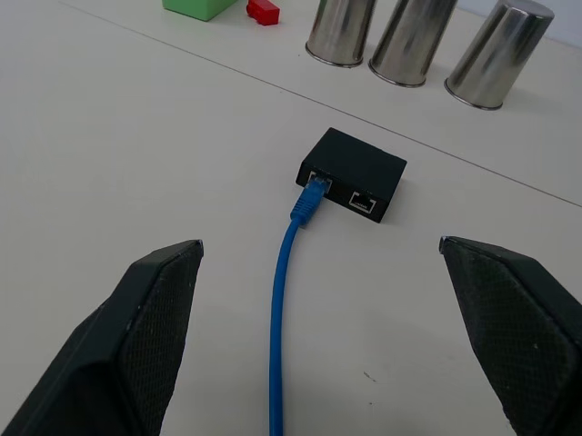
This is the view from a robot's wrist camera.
[request] Edge to edge, how wide is the small black box located at (365, 174) in centimeters?
[reply] 5.3 centimeters
[request] I want to know how far the small black box located at (365, 174) is from the camera. [centimeters]
[reply] 21.2 centimeters
